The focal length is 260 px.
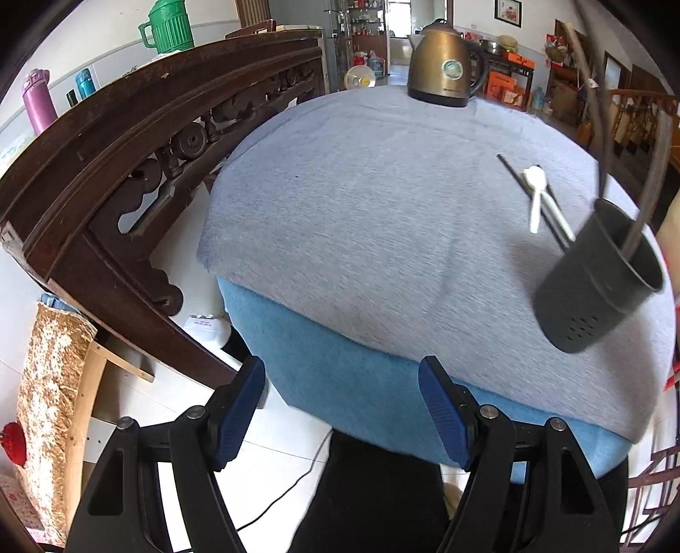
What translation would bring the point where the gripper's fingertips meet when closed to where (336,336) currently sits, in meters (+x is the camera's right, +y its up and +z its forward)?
(-0.002, 0.004, 0.047)

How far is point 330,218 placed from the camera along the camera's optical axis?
0.24 meters

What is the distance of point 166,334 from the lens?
1.020 feet

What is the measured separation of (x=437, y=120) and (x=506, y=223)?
295mm

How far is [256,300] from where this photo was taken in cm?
20.0

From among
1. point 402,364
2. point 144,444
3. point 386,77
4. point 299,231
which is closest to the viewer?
point 144,444

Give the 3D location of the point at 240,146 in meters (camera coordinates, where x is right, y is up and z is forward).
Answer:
(-0.171, 0.251, 0.377)

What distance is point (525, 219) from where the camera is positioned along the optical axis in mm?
232

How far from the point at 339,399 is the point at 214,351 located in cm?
54.9

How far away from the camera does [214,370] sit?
43.9 centimetres

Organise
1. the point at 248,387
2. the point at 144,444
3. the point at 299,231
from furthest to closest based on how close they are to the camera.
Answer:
the point at 299,231 → the point at 248,387 → the point at 144,444

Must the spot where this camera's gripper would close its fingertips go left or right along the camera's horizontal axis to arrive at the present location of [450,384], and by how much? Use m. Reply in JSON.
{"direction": "right", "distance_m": 0.043}

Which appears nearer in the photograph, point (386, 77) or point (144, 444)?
point (144, 444)

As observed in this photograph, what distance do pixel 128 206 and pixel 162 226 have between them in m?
0.07

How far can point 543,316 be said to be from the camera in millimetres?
160

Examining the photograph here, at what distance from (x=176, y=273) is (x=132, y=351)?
403 mm

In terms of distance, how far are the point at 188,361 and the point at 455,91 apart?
0.77 m

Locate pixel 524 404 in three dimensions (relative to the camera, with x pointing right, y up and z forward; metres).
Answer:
(0.126, -0.077, 0.133)

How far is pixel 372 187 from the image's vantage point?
26.9cm

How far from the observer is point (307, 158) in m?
0.32

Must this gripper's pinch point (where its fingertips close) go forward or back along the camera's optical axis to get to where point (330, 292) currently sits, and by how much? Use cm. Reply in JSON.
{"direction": "forward", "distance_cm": 6.6}

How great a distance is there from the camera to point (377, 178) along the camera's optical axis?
0.28 metres

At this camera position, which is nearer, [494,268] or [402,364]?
[402,364]

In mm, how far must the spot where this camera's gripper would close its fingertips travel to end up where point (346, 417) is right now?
46

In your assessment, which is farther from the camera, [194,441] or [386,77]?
[386,77]

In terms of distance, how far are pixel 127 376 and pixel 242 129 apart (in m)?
1.02

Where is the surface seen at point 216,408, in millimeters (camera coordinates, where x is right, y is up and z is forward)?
(-41, -38, 73)
